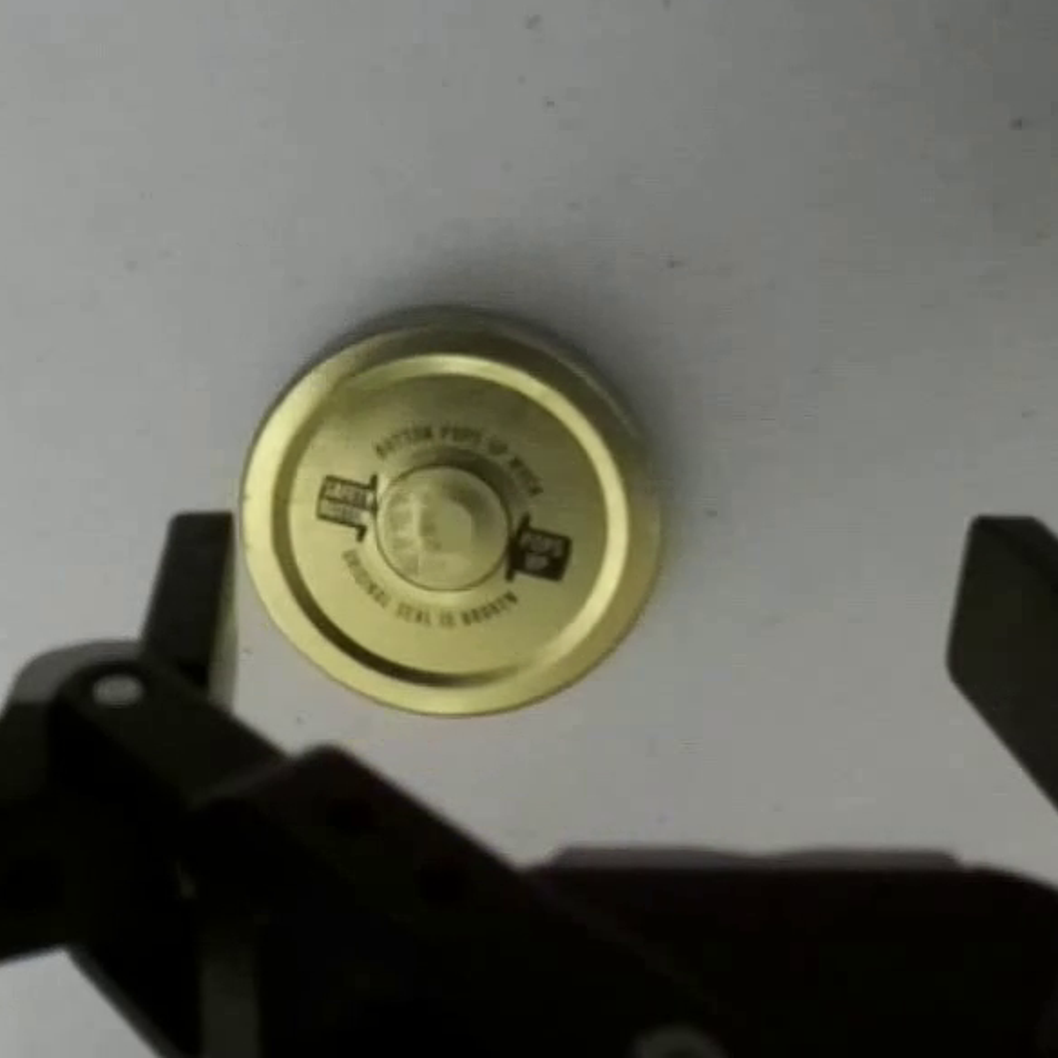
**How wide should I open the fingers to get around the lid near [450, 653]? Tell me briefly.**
Close to 6.4 cm.

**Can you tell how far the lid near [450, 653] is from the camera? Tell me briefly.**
The lid near [450, 653] sits about 20.8 cm away.

